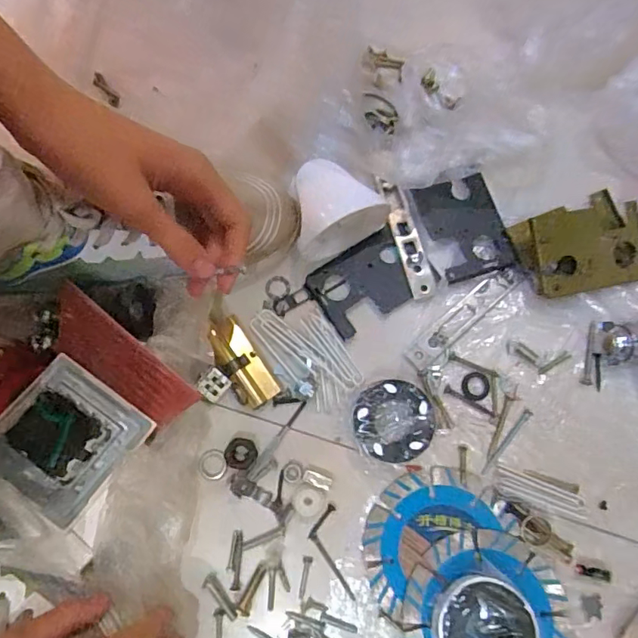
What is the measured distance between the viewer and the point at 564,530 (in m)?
0.361

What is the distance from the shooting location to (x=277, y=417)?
0.382 meters

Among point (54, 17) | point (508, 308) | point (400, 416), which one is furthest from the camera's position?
point (54, 17)

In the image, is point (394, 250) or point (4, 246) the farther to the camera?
point (394, 250)

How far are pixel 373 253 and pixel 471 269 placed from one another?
7.7cm

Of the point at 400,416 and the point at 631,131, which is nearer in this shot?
the point at 400,416

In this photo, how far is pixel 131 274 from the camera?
0.359 m

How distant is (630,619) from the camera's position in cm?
34.7

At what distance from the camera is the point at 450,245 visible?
0.404m

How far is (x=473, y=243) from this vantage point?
0.401 m

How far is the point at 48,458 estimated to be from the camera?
32.1 centimetres

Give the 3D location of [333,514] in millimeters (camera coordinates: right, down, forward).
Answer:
(11, 140, 366)

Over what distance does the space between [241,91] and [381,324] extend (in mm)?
193

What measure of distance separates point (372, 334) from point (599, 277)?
0.583 ft

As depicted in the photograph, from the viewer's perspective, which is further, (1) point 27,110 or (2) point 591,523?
(2) point 591,523

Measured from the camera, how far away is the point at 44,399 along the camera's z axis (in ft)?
1.093

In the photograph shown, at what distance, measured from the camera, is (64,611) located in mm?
293

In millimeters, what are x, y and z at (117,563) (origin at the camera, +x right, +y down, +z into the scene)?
(-127, 154, 322)

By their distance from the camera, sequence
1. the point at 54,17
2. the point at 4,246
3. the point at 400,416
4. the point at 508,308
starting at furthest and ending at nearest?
the point at 54,17
the point at 508,308
the point at 400,416
the point at 4,246

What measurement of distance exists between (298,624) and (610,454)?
0.252 m

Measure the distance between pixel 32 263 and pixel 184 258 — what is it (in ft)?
0.326

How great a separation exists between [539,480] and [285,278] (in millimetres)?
240

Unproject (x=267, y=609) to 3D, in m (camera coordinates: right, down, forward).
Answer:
(-0.035, 0.200, 0.353)
